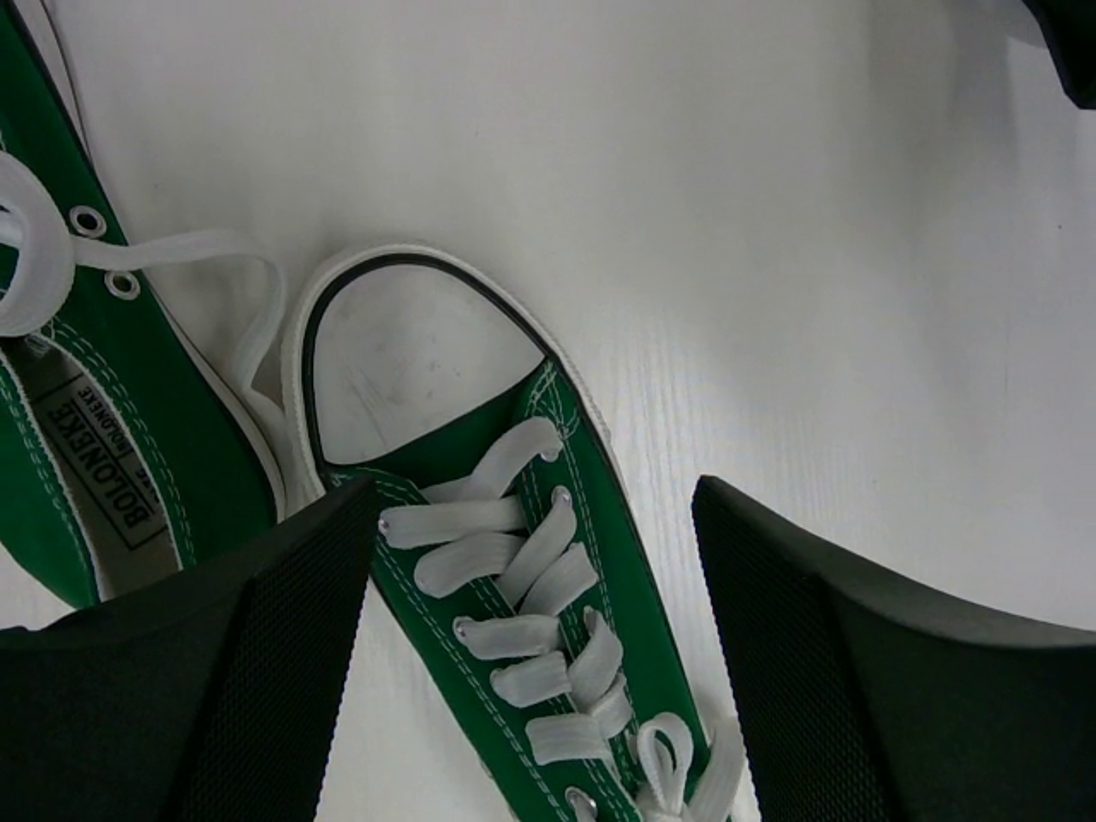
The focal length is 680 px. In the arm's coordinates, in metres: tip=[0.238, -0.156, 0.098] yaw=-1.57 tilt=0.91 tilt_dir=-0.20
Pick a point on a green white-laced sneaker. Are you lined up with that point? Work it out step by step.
Green white-laced sneaker: pixel (428, 389)
Where the gripper would land if it went straight down: (502, 482)
Offset right in the picture ≈ -0.020 m
Offset up in the picture ≈ 0.026 m
Picture right, in the arm's axes = (cos(yaw), sin(yaw)) = (cos(-1.57), sin(-1.57)) = (0.001, -1.000)
Picture up, in the arm's axes = (-sin(yaw), cos(yaw)) = (1.000, 0.001)
Move = offset right * picture right + offset up * picture up = -0.020 * (0.001, -1.000) + 0.026 * (1.000, 0.001) = (0.026, 0.020) m
Target = tip + move = (0.238, -0.156) + (0.026, 0.020) = (0.264, -0.136) m
Length of the move = sqrt(0.026^2 + 0.020^2) = 0.033 m
Lined up (within 0.02 m)? 0.033 >= 0.02, so no
